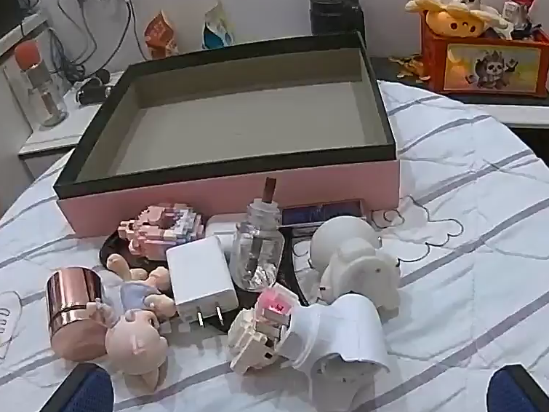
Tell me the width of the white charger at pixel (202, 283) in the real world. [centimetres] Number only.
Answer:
4.0
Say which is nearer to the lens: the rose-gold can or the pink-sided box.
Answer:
rose-gold can
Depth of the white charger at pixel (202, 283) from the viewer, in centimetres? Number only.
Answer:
28.6
